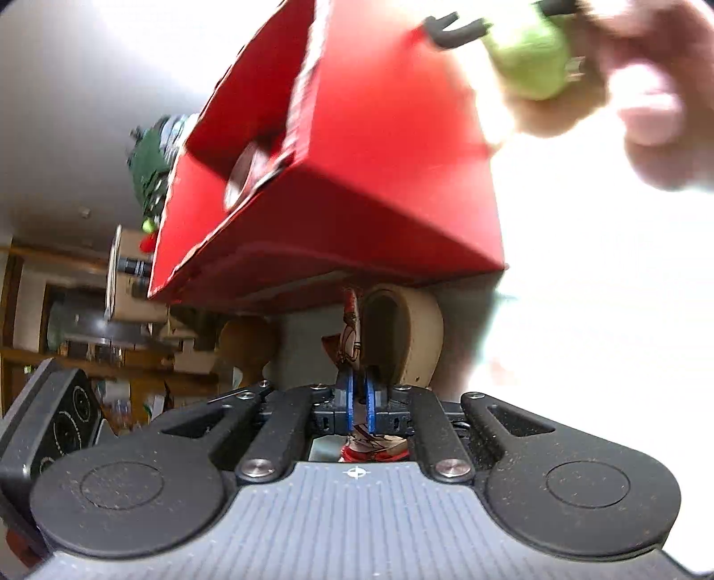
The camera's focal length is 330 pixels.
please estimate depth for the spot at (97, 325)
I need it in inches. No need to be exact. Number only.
117
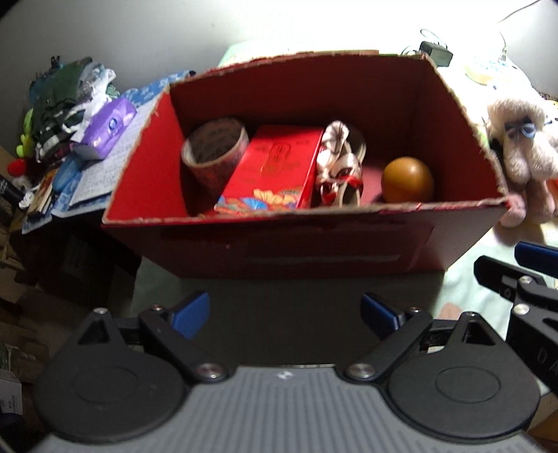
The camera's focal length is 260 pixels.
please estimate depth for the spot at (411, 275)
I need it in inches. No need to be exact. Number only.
9
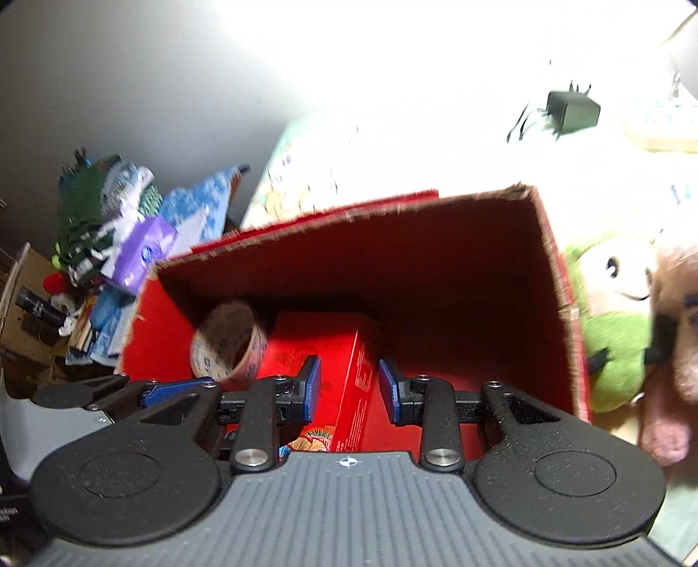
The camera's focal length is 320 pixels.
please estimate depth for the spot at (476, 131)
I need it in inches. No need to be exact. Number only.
14
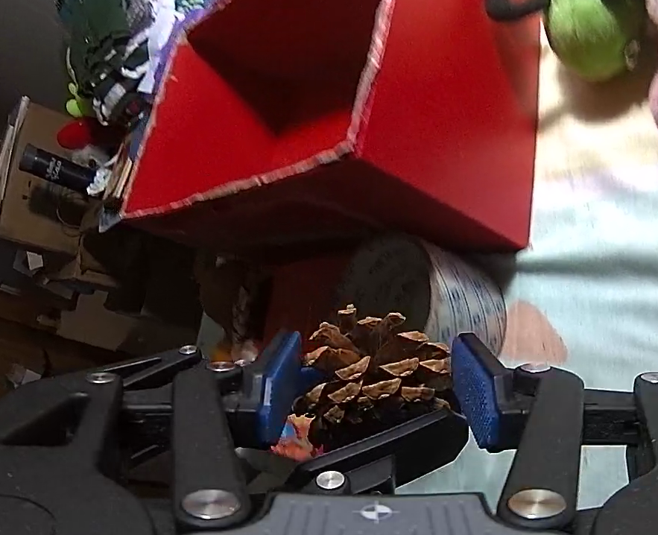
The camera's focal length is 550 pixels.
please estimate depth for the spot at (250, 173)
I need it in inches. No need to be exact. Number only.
20
